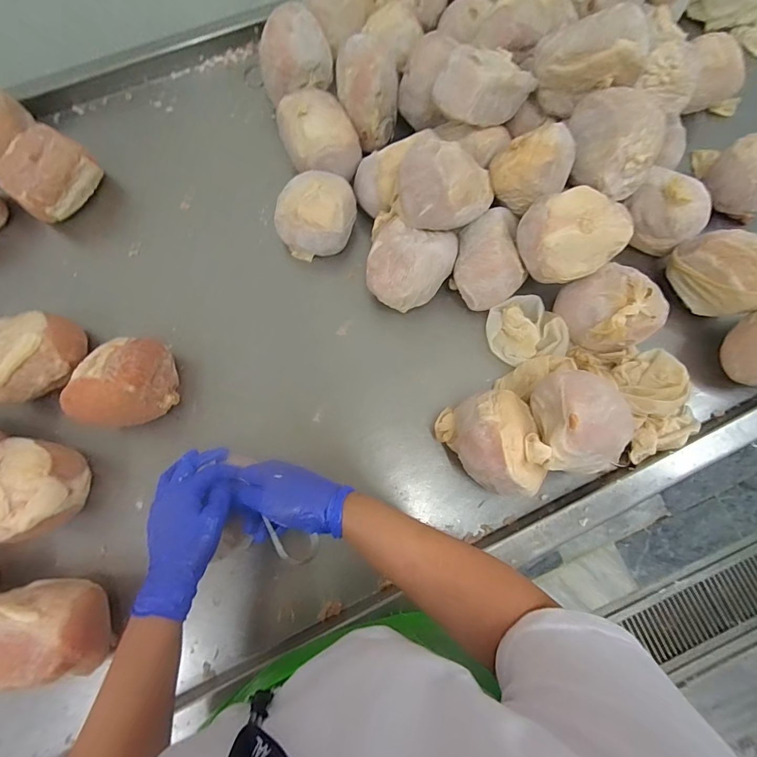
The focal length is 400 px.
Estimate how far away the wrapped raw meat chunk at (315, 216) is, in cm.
63.1
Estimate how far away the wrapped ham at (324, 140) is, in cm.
64.5
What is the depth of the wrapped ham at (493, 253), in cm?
59.0
